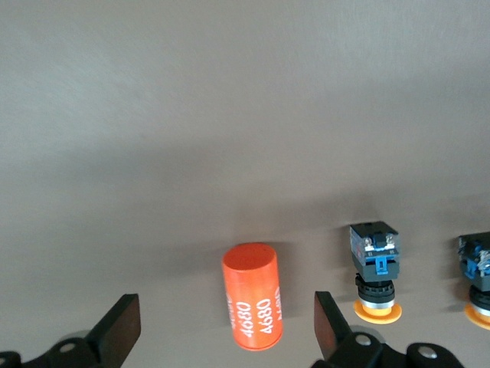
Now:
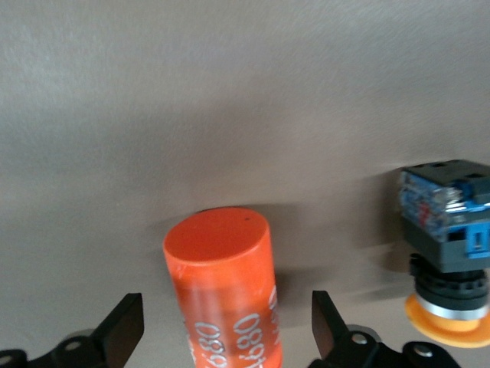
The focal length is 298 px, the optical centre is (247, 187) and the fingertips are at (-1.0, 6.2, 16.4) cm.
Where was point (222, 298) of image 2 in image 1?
[252, 289]
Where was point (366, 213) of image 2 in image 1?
[331, 249]
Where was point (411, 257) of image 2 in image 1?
[356, 275]
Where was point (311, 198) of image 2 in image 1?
[300, 240]
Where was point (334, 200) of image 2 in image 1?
[313, 241]
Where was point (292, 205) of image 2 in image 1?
[289, 243]
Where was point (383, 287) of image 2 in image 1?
[344, 293]
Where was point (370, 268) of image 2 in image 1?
[336, 281]
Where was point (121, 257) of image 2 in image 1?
[192, 269]
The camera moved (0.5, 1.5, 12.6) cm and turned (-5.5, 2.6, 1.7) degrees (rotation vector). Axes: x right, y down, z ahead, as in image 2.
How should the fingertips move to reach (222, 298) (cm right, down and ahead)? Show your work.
Match in image 1: (252, 289)
Lens distortion: small
With the camera's turn undone = (252, 289) rotated by (5.5, -2.6, -1.7) degrees = (241, 258)
Parallax in y = 258 - 298 = -40 px
Pixels from centre = 258 - 187 = 71 px
Depth = (focal length × move down - pixels from centre × move ahead) / parallax = (298 × 1.5 - 71 × 12.6) / (-40) = (447 - 894.6) / (-40) = -447.6 / (-40) = 11.2 cm
Right of the camera = (x - centre x) × depth / focal length = (222 - 247) × 11.2 / 298 = -0.9 cm
Down from the camera = (y - centre y) × depth / focal length = (298 - 187) × 11.2 / 298 = 4.2 cm
Offset = (right, down, depth) - fingertips = (-0.9, 4.2, 11.2) - (-1.0, 6.2, 16.4) = (0.1, -2.0, -5.2) cm
Between the fingers? no
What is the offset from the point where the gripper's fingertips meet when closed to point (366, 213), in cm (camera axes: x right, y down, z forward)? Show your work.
Match in image 1: (331, 249)
Lens distortion: small
With the camera's turn undone = (331, 249) rotated by (5.5, -2.6, -1.7) degrees = (317, 217)
Parallax in x = 317 - 366 = -49 px
Pixels from centre = 317 - 247 = 70 px
Depth = (focal length × move right - pixels from centre × move ahead) / parallax = (298 × 0.5 - 70 × 12.6) / (-49) = (149 - 882) / (-49) = -733 / (-49) = 15.0 cm
Right of the camera = (x - centre x) × depth / focal length = (366 - 247) × 15.0 / 298 = 6.0 cm
Down from the camera = (y - centre y) × depth / focal length = (213 - 187) × 15.0 / 298 = 1.3 cm
Offset = (right, down, depth) - fingertips = (6.0, 1.3, 15.0) - (-1.0, 6.2, 16.4) = (7.0, -4.9, -1.4) cm
Between the fingers? no
